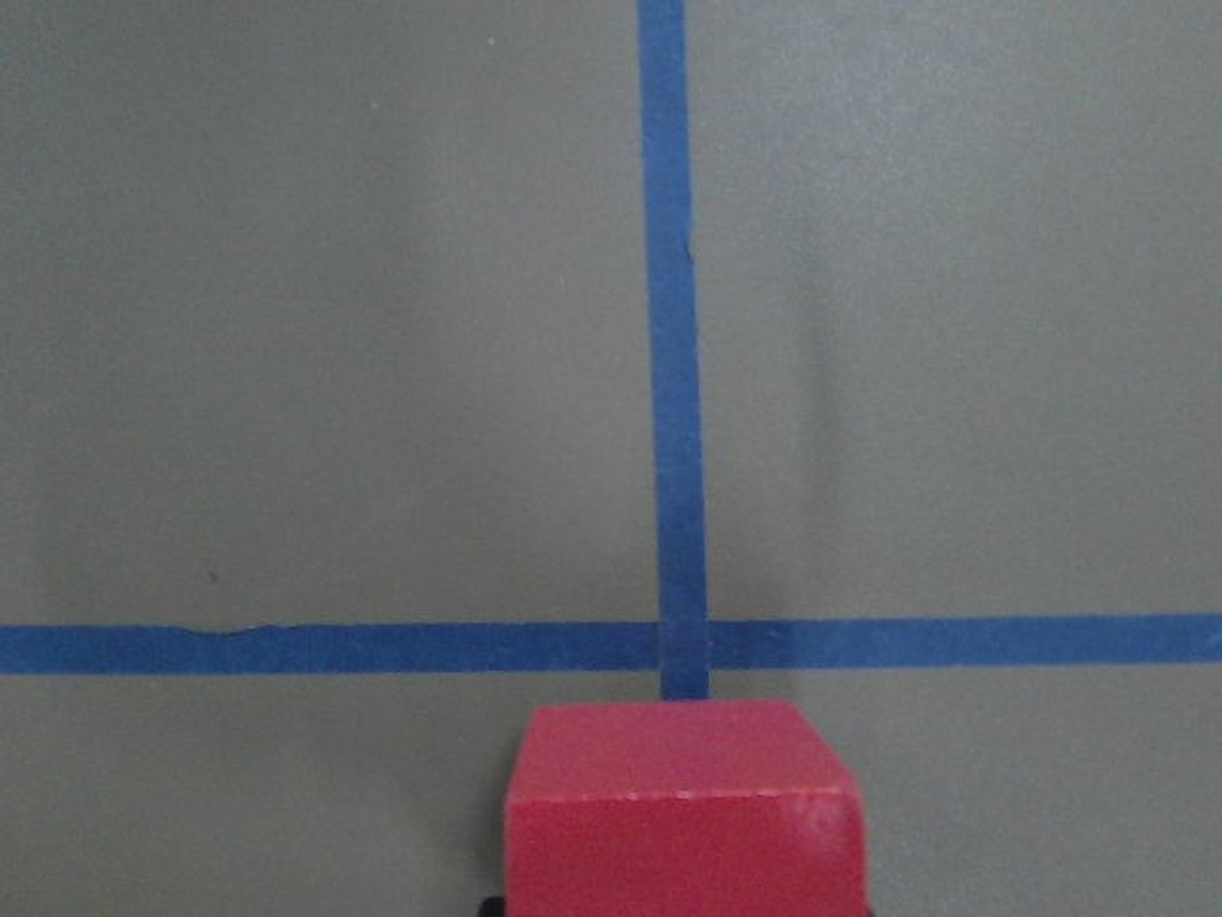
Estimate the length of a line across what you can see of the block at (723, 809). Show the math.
Actual span: about 5.0 cm
Opposite edges: (506, 809), (860, 809)
Apparent span = 860 - 506 = 354 px
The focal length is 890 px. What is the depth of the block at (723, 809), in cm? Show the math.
Distance = focal length * actual span / apparent span = 890 * 5.0 / 354 = 12.6 cm
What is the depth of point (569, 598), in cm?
18.5
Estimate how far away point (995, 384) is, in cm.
18.7
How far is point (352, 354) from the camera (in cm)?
18.9
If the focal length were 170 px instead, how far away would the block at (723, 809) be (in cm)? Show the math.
Distance = focal length * actual span / apparent span = 170 * 5.0 / 354 = 2.4 cm
